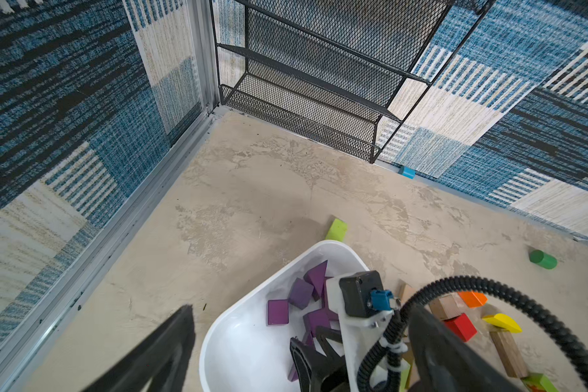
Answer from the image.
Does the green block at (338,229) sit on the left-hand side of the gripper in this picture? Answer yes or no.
No
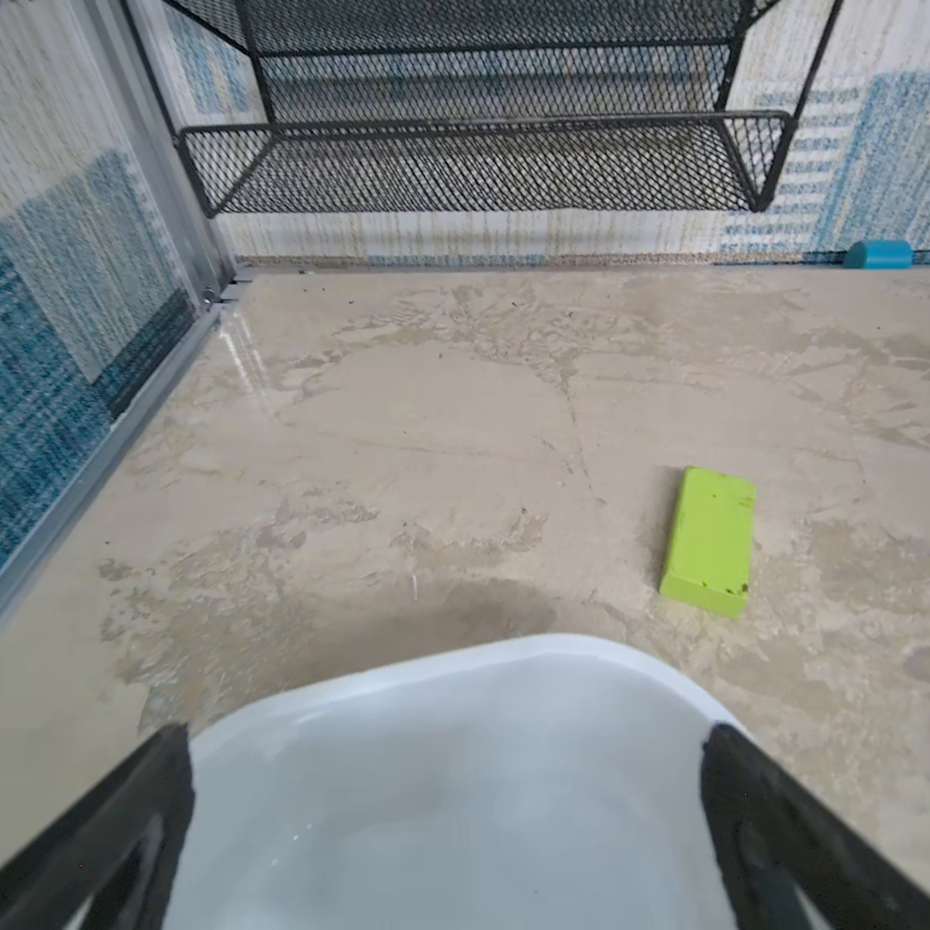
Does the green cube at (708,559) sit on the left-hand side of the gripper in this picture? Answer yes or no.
No
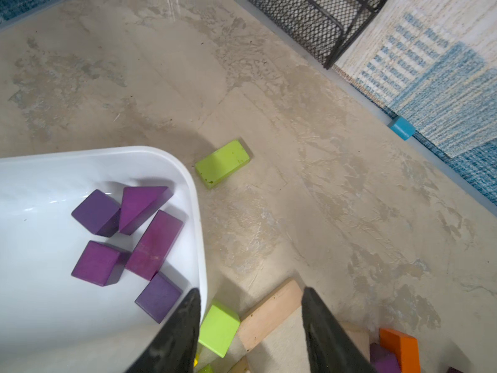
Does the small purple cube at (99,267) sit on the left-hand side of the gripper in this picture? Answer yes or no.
Yes
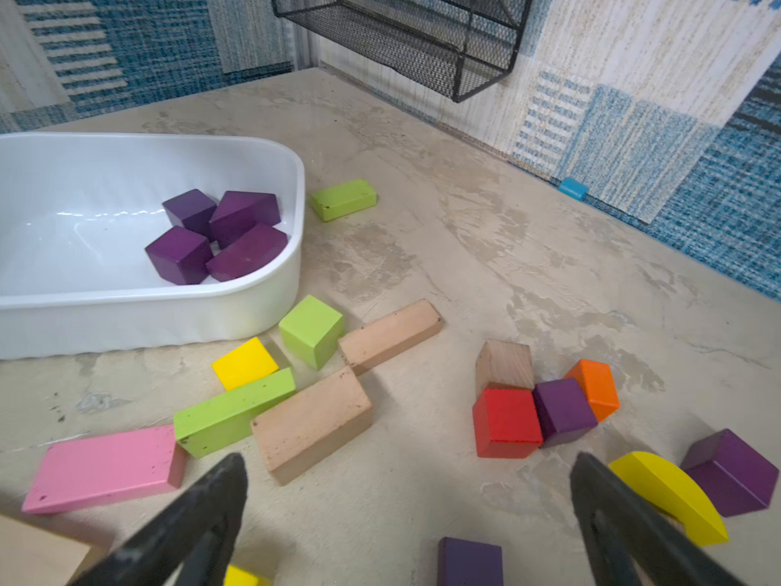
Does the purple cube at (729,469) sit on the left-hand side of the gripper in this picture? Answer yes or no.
No
